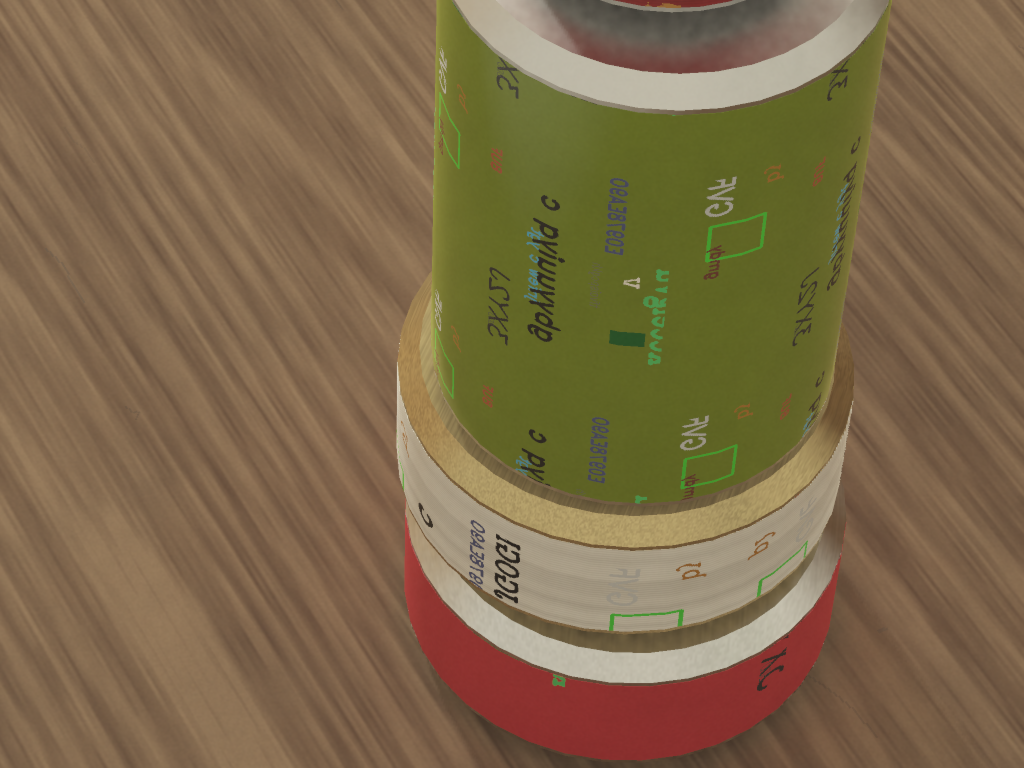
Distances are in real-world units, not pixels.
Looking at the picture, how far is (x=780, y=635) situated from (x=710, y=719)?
0.072 feet

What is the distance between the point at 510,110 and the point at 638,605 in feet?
0.395

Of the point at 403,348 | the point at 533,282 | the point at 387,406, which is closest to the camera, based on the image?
the point at 533,282

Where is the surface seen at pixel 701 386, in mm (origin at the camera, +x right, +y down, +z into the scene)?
(32, 0, 606)

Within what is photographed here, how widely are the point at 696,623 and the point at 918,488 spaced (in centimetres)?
9.0

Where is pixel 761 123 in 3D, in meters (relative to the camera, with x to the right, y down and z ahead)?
(0.039, -0.041, 0.557)

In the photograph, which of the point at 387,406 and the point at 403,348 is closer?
the point at 403,348

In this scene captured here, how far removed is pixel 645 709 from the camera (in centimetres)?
66.5

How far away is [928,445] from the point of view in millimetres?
735

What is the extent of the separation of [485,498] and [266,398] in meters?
0.110

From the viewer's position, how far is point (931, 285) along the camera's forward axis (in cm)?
76.3

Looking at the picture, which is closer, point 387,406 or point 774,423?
point 774,423

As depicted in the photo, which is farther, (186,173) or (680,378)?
(186,173)

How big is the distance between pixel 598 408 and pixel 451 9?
81mm

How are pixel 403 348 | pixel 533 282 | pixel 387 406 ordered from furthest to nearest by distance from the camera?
pixel 387 406 > pixel 403 348 > pixel 533 282

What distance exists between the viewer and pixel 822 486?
0.654 m

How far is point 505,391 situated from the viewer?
24.37 inches

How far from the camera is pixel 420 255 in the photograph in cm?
76.4

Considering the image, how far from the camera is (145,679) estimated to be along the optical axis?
2.275ft

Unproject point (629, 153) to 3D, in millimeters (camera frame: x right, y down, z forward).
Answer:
(18, -36, 559)

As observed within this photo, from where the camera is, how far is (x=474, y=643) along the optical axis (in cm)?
66.8

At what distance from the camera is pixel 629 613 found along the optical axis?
650 mm

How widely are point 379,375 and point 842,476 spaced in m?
0.099
